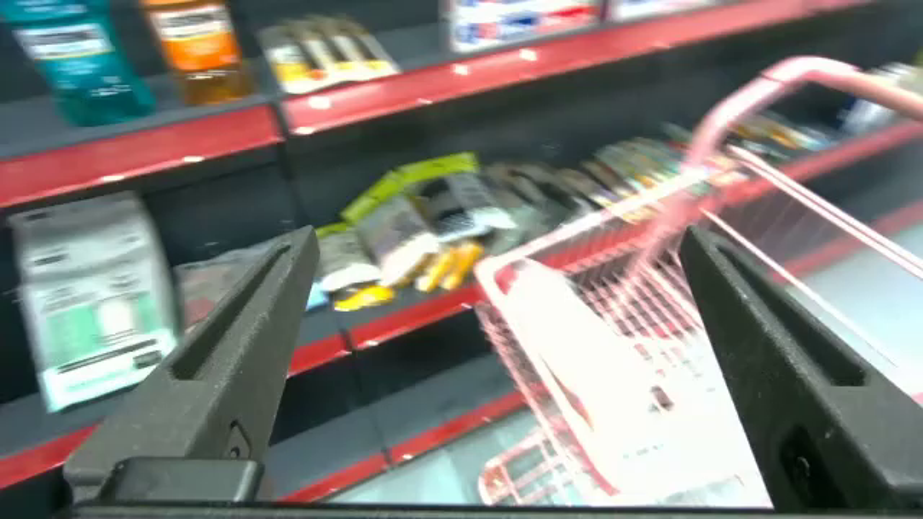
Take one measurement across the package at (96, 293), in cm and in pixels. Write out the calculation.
Actual span ≈ 33.1 cm
Edges: (78, 202), (115, 389)
Apparent span = √((115 - 78)² + (389 - 202)²) = 191 px
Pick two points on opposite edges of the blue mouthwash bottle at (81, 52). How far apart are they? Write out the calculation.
Actual span ≈ 7.5 cm
Edges: (42, 72), (113, 37)
Apparent span = √((113 - 42)² + (72 - 37)²) = 79 px
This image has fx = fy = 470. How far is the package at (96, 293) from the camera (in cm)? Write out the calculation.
Depth = focal length × actual span / apparent span = 470 × 33.1 / 191 = 81.5 cm
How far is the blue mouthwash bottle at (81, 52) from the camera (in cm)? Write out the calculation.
Depth = focal length × actual span / apparent span = 470 × 7.5 / 79 = 44.6 cm
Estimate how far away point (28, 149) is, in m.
0.474
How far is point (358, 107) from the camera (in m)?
0.573
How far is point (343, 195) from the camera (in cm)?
100.4
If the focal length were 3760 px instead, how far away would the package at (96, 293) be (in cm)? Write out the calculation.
Depth = focal length × actual span / apparent span = 3760 × 33.1 / 191 = 651.6 cm
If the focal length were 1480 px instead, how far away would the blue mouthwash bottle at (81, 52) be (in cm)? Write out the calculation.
Depth = focal length × actual span / apparent span = 1480 × 7.5 / 79 = 140.5 cm
